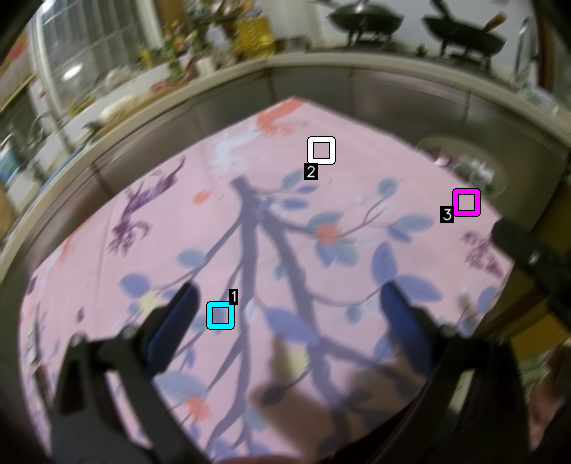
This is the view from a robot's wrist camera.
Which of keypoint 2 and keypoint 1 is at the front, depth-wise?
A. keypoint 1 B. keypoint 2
A
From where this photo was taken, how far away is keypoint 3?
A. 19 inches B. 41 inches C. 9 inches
C
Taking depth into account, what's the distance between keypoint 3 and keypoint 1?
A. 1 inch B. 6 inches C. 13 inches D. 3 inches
C
